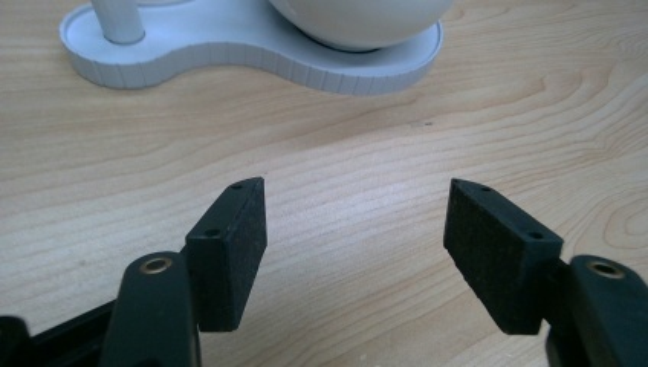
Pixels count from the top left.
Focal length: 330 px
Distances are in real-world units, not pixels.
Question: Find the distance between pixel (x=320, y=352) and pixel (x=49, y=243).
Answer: Roughly 11 cm.

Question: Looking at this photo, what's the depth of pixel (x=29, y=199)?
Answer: 14 cm or so.

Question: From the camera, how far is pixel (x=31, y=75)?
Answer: The depth is 17 cm.

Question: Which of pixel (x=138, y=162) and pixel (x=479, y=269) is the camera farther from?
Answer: The farther one is pixel (x=138, y=162).

